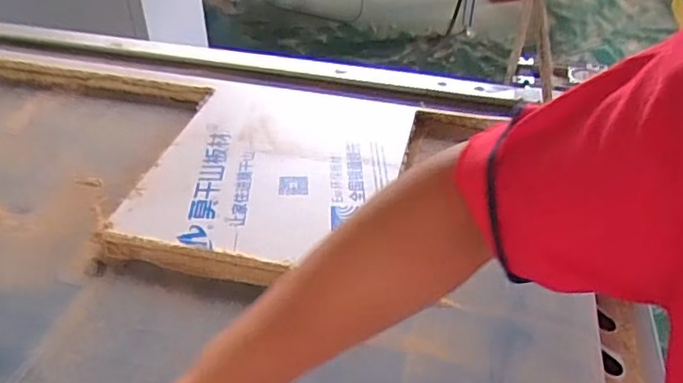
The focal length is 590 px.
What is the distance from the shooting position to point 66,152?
760mm

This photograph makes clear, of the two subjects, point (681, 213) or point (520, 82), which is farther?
point (520, 82)

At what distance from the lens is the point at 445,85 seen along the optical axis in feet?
2.941

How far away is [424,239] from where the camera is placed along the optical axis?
38.9 centimetres

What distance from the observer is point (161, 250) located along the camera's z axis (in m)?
0.608

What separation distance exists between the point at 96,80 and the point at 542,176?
776 millimetres

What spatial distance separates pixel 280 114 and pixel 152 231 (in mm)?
273

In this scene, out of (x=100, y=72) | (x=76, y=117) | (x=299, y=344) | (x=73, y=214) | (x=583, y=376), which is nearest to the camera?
(x=299, y=344)

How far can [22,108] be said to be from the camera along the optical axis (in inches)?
32.73

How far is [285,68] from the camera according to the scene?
3.097 feet

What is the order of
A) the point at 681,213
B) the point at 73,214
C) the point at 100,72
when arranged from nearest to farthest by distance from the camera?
1. the point at 681,213
2. the point at 73,214
3. the point at 100,72

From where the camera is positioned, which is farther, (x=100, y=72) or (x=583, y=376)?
(x=100, y=72)

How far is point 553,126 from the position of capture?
0.338 meters

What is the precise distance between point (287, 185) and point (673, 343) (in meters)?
0.445

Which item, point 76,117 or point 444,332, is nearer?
point 444,332

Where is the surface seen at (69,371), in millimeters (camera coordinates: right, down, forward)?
(-233, 154, 506)

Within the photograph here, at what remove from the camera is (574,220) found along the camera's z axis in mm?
317

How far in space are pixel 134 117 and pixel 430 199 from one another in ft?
1.972

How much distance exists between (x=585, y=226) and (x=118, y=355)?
1.336 feet

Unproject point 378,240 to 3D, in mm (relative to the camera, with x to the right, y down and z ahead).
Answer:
(24, 32, 387)

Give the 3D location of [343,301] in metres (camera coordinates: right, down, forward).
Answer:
(0.001, 0.073, 0.390)

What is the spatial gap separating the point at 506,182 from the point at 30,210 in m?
0.554

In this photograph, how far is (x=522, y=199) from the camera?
34.1cm
